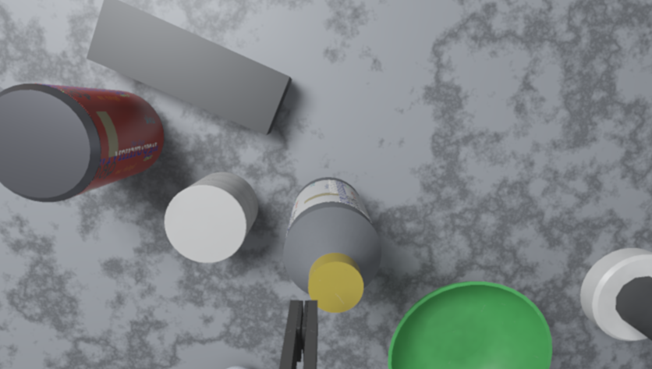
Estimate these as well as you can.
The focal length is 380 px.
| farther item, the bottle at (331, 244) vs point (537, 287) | point (537, 287) |
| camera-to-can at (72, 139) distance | 23.4 cm |
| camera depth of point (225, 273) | 37.0 cm |
